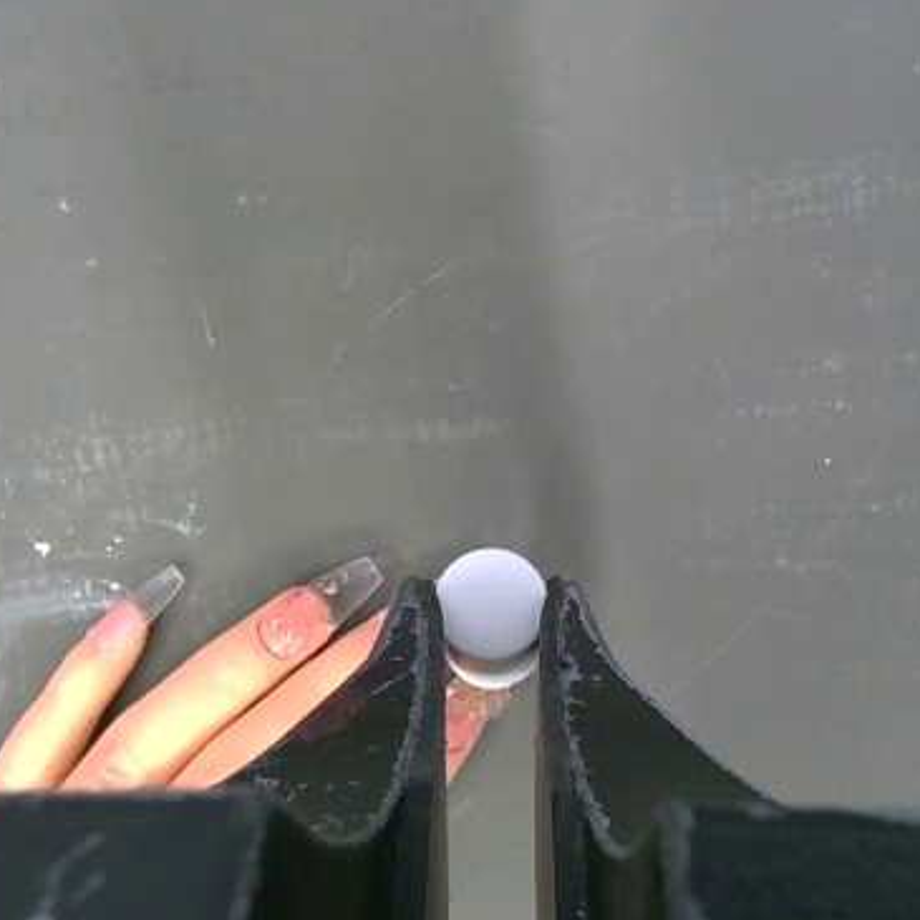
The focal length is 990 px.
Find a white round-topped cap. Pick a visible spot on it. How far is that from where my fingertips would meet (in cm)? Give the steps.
Where the fingertips would meet: pixel (504, 601), depth ≈ 14.9 cm
White round-topped cap: pixel (492, 591), depth ≈ 13.0 cm
Ahead = object depth − fingertip depth = 13.0 − 14.9 = -1.9 cm
Right of the fingertips ≈ -0.1 cm
Down from the fingertips ≈ -0.4 cm
Total distance = √(ahead² + right² + down²) = √((-1.9)² + (-0.1)² + (-0.4)²) = 1.9 cm
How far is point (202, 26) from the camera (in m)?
0.17
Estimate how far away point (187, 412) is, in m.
0.18
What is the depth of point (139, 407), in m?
0.18
